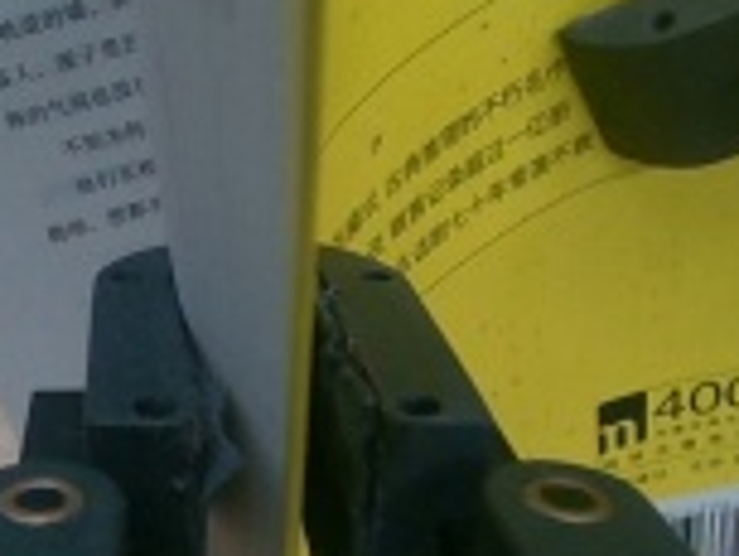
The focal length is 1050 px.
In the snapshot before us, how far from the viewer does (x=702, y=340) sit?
0.586 ft

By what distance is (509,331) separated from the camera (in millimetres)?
155

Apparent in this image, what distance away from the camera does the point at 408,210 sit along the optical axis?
12.2 centimetres

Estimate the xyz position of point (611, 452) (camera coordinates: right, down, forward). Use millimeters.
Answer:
(38, 28, 184)

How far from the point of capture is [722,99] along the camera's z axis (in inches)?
5.19

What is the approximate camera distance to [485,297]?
0.475 ft

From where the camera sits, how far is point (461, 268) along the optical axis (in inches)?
5.39

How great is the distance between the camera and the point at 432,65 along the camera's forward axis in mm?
112

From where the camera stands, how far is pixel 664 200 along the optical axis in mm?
159

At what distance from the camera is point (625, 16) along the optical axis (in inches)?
5.21

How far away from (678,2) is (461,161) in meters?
0.030

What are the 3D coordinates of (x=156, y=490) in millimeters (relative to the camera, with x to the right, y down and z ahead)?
(-16, 16, 77)

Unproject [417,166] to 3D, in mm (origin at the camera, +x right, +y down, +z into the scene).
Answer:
(5, -12, 120)

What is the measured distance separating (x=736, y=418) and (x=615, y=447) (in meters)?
0.023
